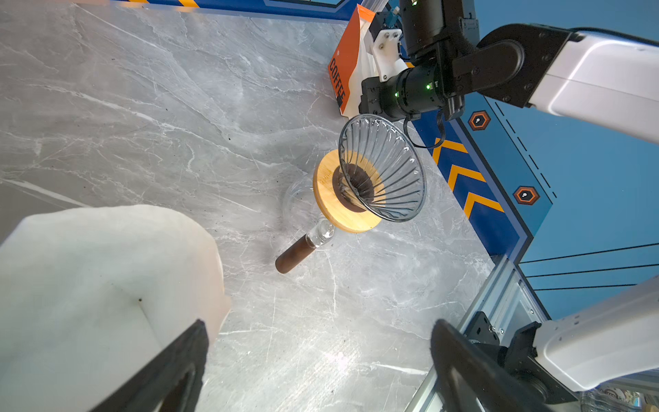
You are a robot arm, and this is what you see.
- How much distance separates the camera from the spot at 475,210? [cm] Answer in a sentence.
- The spot at 475,210 has a depth from the camera of 63.5 cm.
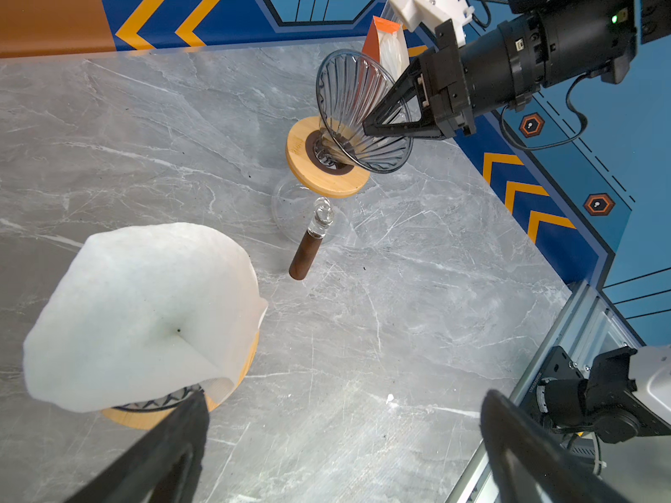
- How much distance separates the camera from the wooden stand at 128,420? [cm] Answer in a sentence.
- The wooden stand at 128,420 has a depth from the camera of 19.5 cm.
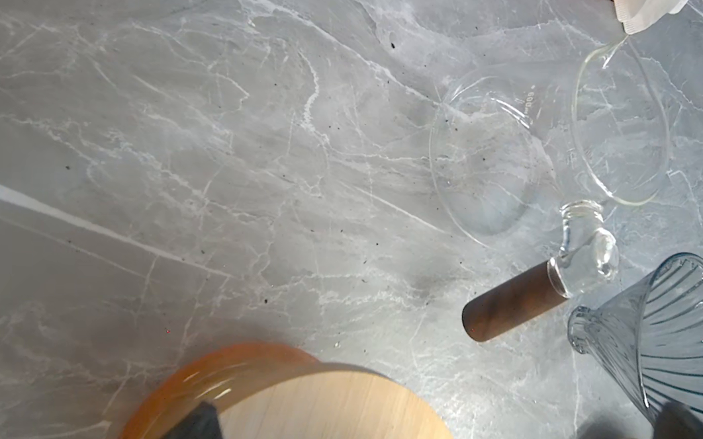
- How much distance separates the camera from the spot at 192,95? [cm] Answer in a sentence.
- The spot at 192,95 has a depth from the camera of 23.4 cm.
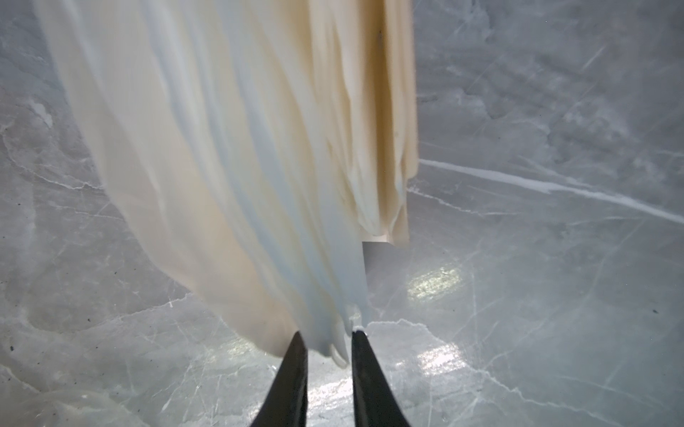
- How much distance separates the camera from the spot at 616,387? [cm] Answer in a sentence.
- The spot at 616,387 has a depth from the camera of 13.2 cm.
